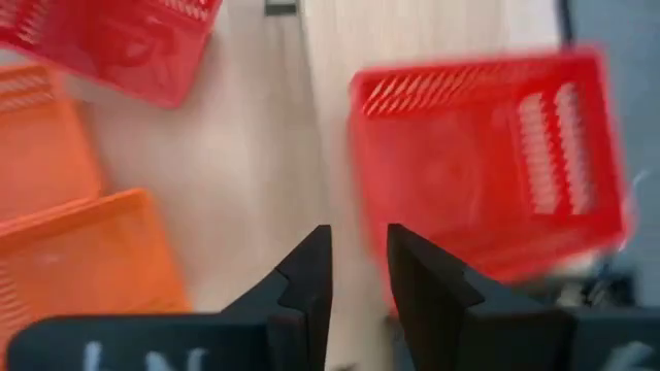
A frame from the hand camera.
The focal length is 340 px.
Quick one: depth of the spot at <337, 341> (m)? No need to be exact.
0.31 m.
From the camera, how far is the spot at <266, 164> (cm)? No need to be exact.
32 cm.
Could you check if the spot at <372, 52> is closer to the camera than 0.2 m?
No.
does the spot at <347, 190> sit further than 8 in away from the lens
Yes.
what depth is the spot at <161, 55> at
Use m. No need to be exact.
0.29 m.
